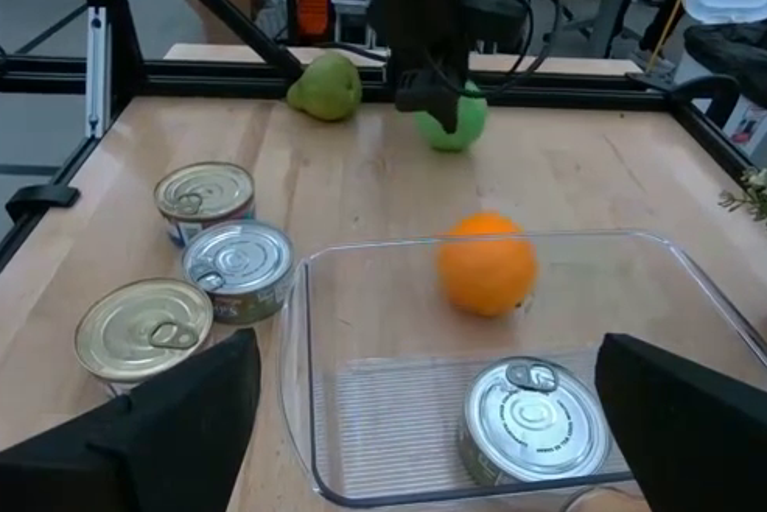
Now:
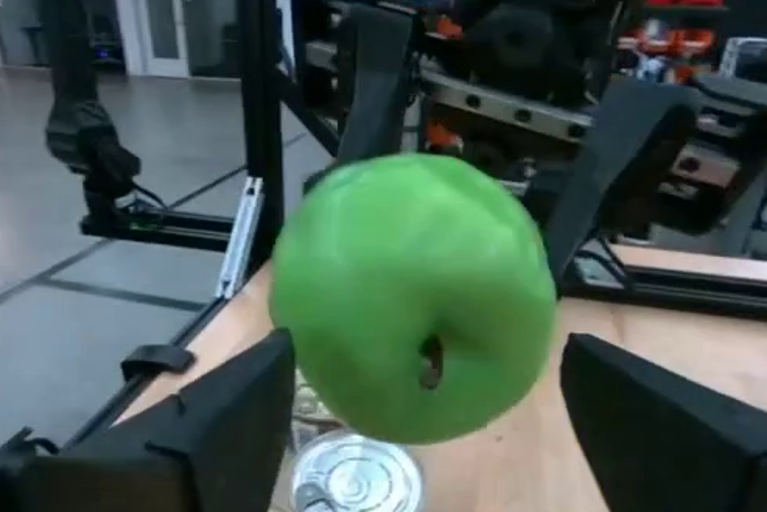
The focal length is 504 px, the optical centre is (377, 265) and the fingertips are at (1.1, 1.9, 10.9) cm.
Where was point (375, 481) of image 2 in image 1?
[253, 255]
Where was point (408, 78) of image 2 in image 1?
out of view
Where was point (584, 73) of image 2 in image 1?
out of view
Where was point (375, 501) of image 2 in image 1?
[254, 267]
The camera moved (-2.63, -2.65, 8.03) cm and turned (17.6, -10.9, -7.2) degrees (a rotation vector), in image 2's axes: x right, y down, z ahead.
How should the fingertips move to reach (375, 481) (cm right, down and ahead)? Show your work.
In image 1: (253, 255)
Lens distortion: small
Without the rotation = (253, 255) rotated by (-17.6, 10.9, 7.2) degrees = (341, 402)
Shift in y = 402 - 481 = -79 px
Pixels from centre = 402 - 265 = 137 px
Depth = (focal length * move down - pixels from centre * move ahead) / shift = (504 * (-2.65) - 137 * 8.03) / (-79) = (-1335.6 - 1100.11) / (-79) = -2435.71 / (-79) = 30.8 cm
Right of the camera = (x - centre x) * depth / focal length = (375 - 377) * 30.8 / 504 = -0.1 cm
Down from the camera = (y - centre y) * depth / focal length = (481 - 265) * 30.8 / 504 = 13.2 cm
From the fingertips = (right, down, depth) - fingertips = (-0.1, 13.2, 30.8) - (1.1, 1.9, 10.9) = (-1.2, 11.3, 19.9) cm
Would closing now pinch that exact spot? no
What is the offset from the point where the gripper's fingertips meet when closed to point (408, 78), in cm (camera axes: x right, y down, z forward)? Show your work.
In image 1: out of view, so can't triangulate
Depth by eye: about 18.0 cm
Right of the camera = (x - centre x) * depth / focal length = (408 - 377) * 18.0 / 504 = 1.1 cm
Down from the camera = (y - centre y) * depth / focal length = (78 - 265) * 18.0 / 504 = -6.7 cm
From the fingertips = (right, down, depth) - fingertips = (1.1, -6.7, 18.0) - (1.1, 1.9, 10.9) = (0.0, -8.6, 7.1) cm
Would closing now pinch that exact spot? no
